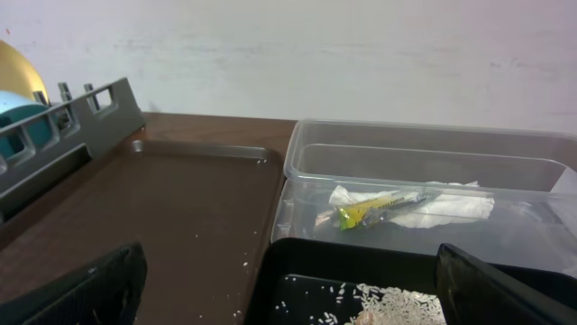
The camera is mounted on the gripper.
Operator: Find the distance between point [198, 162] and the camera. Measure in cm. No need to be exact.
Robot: 47 centimetres
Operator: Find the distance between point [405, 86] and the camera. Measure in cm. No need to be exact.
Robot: 56 centimetres
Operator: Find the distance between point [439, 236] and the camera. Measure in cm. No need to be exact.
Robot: 33 centimetres
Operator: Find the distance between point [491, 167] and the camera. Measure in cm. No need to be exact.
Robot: 36 centimetres
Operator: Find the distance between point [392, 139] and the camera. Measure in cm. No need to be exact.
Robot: 36 centimetres
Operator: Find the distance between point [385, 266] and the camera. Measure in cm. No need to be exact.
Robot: 27 centimetres
